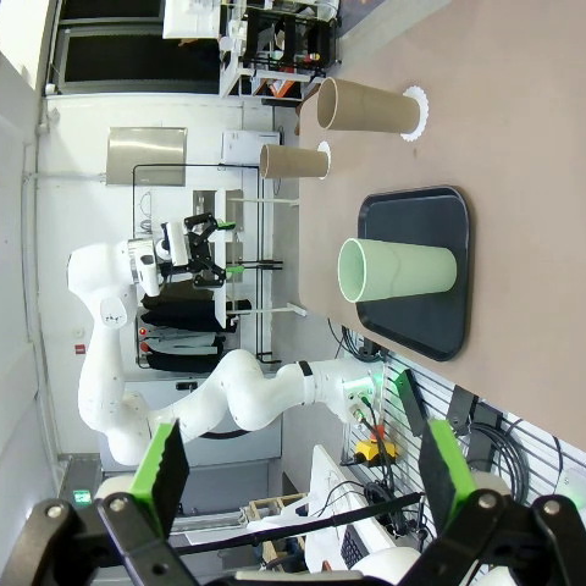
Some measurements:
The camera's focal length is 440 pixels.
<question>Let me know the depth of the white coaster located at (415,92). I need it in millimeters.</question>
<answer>660 millimeters.</answer>
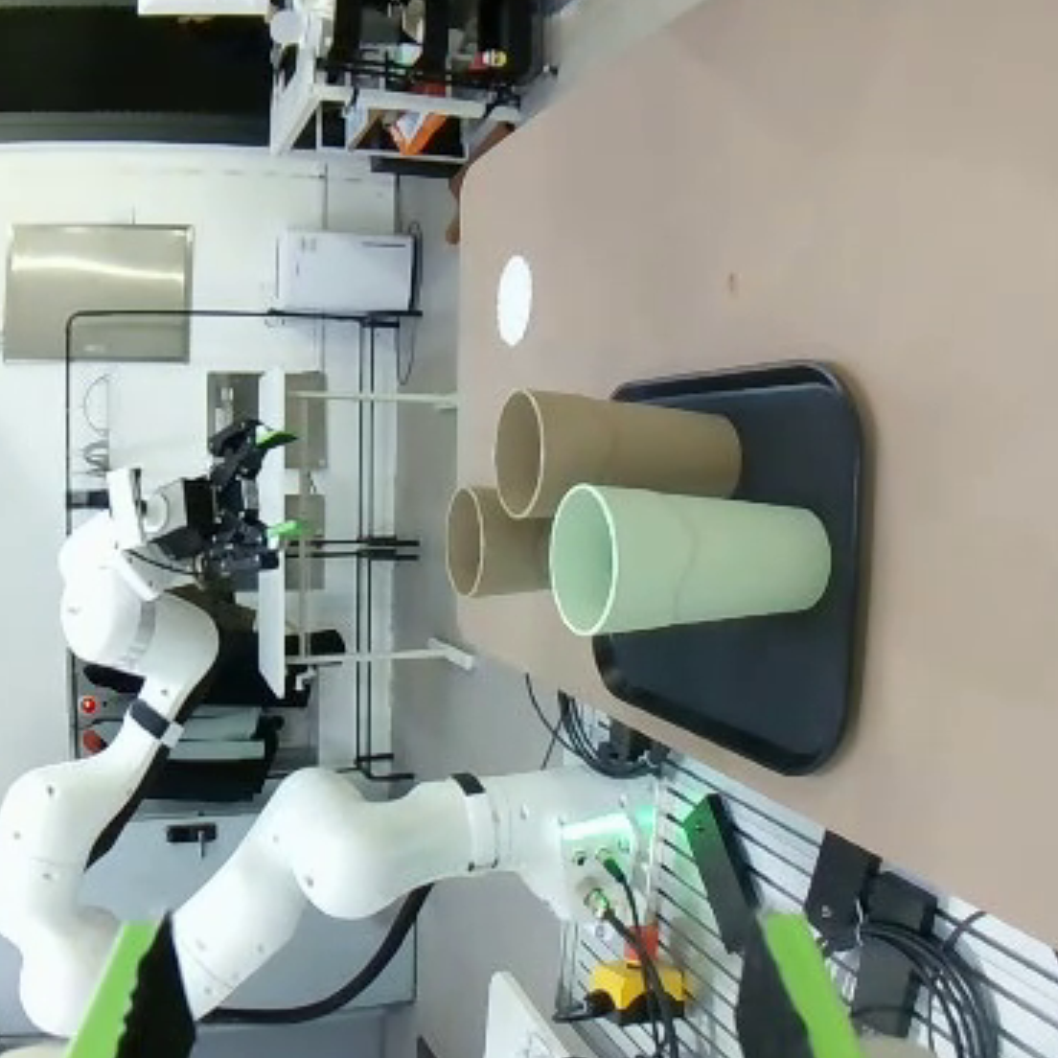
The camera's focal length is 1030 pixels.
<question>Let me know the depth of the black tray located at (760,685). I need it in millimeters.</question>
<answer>681 millimeters.</answer>
